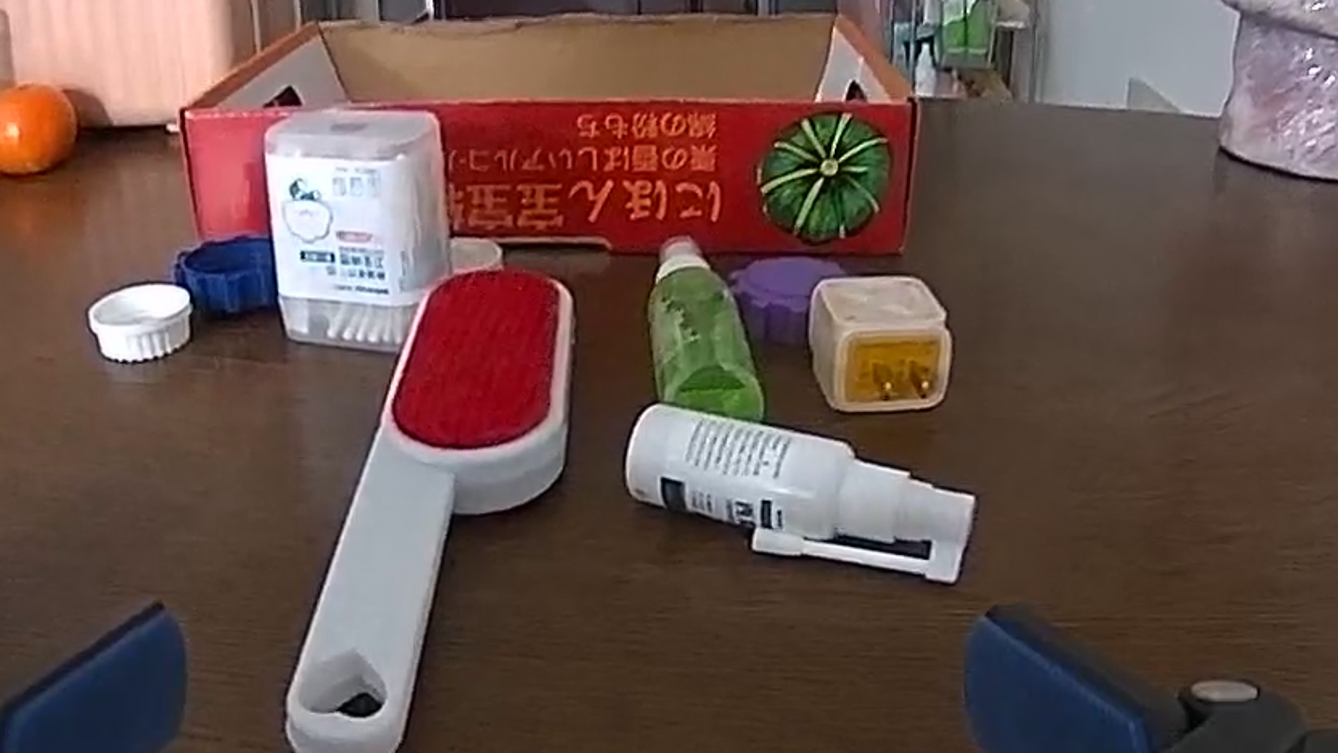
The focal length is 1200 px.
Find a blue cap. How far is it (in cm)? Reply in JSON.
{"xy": [229, 277], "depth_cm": 47.2}
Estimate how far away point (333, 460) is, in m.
0.382
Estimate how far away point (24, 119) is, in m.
0.686
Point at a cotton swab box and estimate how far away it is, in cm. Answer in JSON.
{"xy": [356, 224], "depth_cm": 43.4}
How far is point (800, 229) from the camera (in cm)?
52.7
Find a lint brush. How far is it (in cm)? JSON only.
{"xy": [439, 504], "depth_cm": 32.1}
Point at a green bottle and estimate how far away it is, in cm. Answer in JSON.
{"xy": [703, 333], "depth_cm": 38.7}
